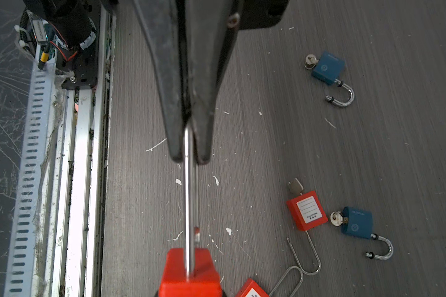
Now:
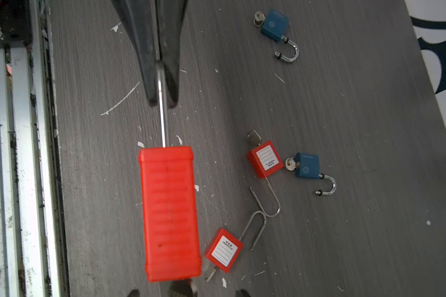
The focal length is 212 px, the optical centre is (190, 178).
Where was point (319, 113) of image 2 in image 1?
[376, 163]
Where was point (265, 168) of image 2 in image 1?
[306, 221]
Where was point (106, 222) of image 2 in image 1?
[139, 254]
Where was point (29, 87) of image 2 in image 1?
[90, 122]
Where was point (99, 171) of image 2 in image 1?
[138, 203]
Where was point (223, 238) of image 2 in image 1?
[252, 291]
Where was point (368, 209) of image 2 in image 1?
[438, 285]
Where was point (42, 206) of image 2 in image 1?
[87, 229]
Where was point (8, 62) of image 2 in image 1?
[76, 101]
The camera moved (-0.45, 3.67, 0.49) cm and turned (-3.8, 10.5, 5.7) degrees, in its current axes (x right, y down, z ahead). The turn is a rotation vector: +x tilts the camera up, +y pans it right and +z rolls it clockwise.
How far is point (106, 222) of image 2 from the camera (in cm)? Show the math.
Match in image 1: (139, 254)
Lens distortion: small, but non-square pixels can throw off triangulation
Estimated depth: about 30.1 cm
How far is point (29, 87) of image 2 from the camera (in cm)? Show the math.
Match in image 1: (90, 122)
Lens distortion: small, but non-square pixels can throw off triangulation
Estimated depth: about 31.6 cm
